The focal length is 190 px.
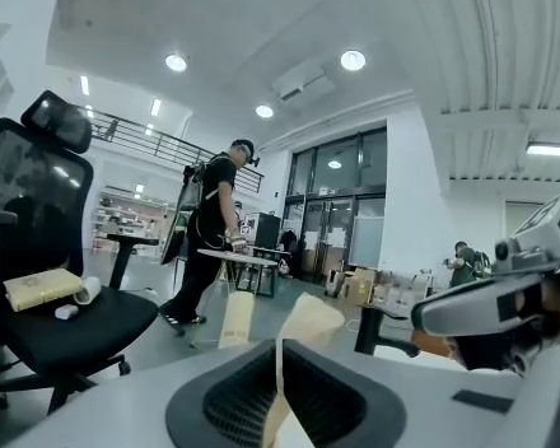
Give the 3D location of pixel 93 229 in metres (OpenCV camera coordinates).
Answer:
(-4.154, 0.004, 3.284)

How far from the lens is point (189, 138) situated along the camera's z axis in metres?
5.459

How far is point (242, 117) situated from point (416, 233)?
5.846 metres

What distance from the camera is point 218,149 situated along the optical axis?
19.612 feet

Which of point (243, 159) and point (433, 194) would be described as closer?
point (243, 159)

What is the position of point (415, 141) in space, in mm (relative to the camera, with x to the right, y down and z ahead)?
(2935, -1855, 3645)

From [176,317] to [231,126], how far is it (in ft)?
21.211

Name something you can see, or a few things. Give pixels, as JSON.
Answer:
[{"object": "black office chair", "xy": [47, 309]}]

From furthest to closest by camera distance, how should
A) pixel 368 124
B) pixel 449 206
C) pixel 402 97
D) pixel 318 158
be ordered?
pixel 318 158 > pixel 368 124 > pixel 402 97 > pixel 449 206

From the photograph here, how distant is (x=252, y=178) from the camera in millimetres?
6420

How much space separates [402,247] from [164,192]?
20.056ft

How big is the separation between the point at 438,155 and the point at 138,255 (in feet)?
21.384

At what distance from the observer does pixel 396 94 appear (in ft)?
12.529

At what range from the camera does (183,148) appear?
17.363 ft

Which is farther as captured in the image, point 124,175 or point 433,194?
point 124,175

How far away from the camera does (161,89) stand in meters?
4.589

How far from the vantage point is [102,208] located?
3706 mm

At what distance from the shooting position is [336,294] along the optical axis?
368.2 cm
